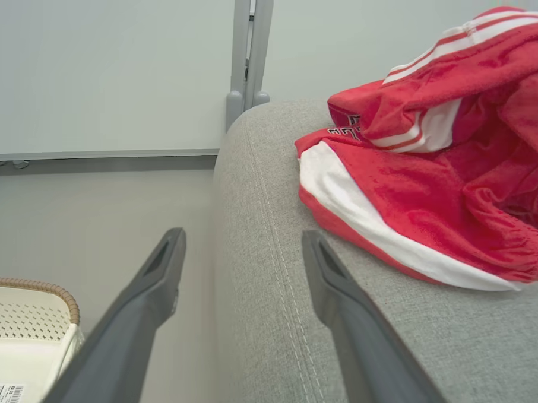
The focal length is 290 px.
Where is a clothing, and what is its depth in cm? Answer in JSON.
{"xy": [461, 143], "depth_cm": 20.0}
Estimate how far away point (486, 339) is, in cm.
15.9
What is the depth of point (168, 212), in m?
0.715
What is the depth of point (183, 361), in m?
0.466
